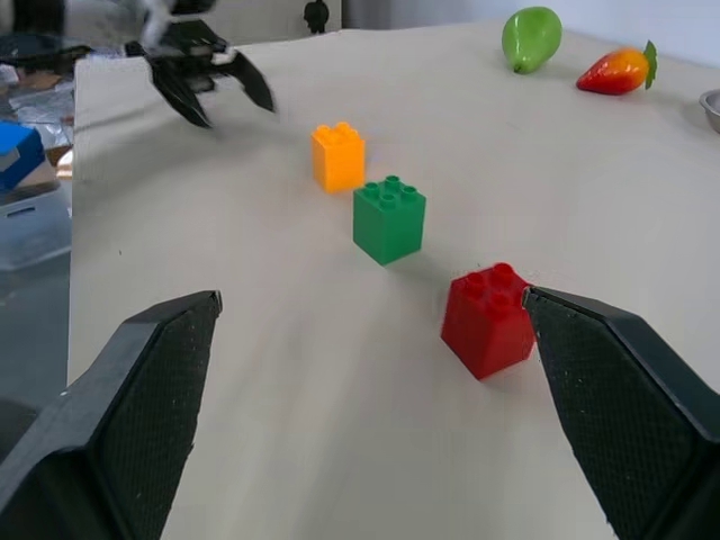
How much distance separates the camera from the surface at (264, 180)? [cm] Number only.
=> 36.0
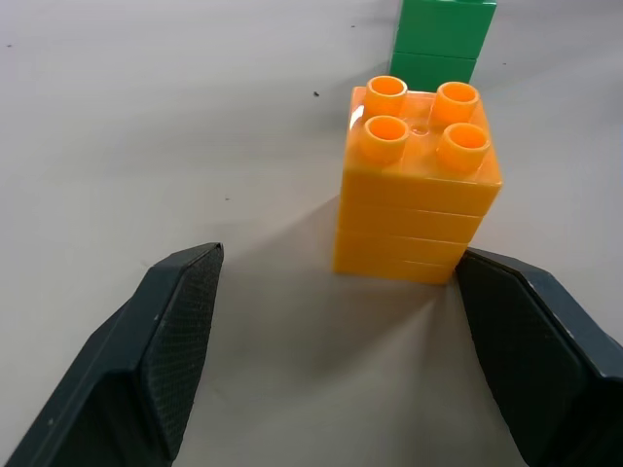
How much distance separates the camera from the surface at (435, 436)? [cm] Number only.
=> 8.2
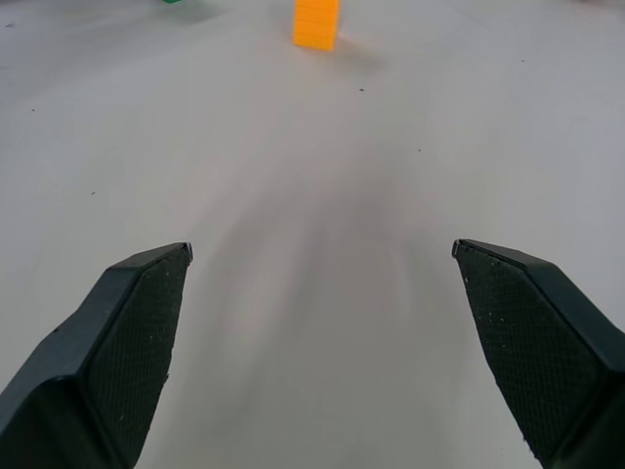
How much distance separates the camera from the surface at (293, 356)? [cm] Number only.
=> 14.5
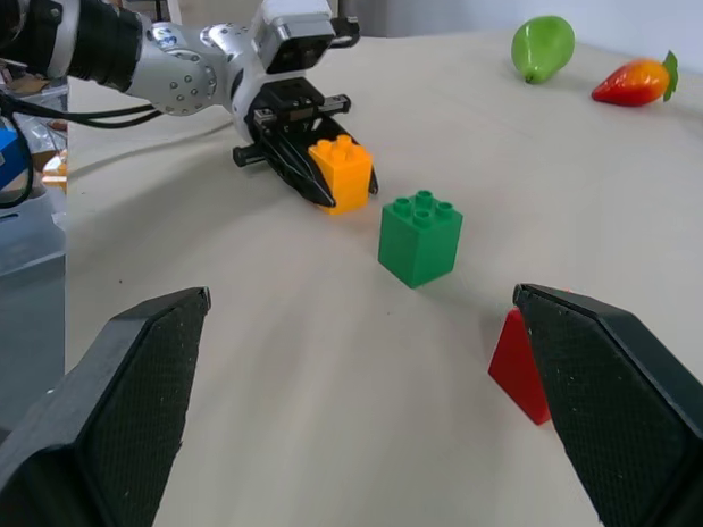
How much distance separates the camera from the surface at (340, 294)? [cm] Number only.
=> 24.7
